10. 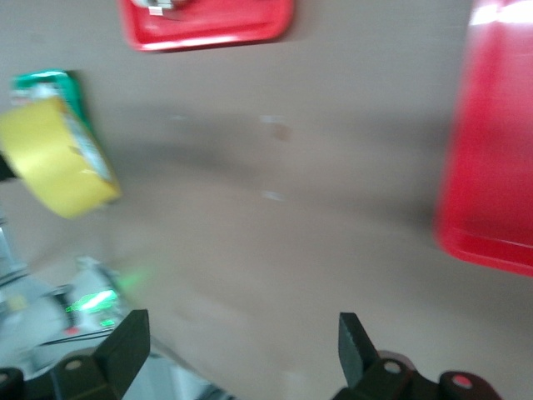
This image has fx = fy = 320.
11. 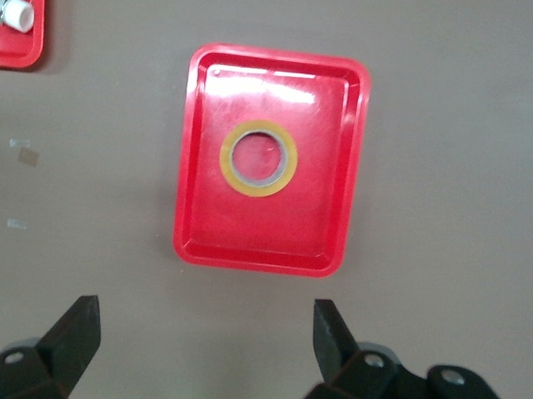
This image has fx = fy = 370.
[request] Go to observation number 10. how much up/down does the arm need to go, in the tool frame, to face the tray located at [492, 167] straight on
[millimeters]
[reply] 75 millimetres up
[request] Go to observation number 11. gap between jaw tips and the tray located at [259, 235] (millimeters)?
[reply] 423 millimetres
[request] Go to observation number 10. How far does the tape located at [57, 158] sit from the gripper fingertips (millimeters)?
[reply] 236 millimetres
